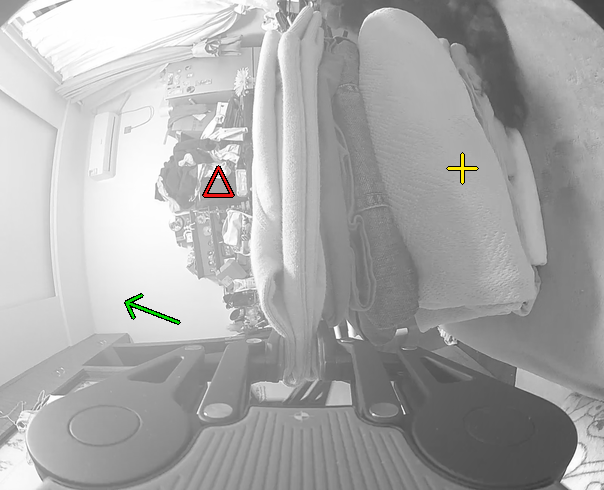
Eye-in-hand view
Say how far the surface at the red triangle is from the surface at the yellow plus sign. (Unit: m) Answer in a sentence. The segment joining the surface at the red triangle and the surface at the yellow plus sign has a length of 2.22 m.
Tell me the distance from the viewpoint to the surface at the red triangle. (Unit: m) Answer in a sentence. The distance between the lens and the surface at the red triangle is 2.13 m.
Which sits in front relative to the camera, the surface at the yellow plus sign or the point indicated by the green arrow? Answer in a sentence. Between the surface at the yellow plus sign and the point indicated by the green arrow, the one closer to the camera is the surface at the yellow plus sign.
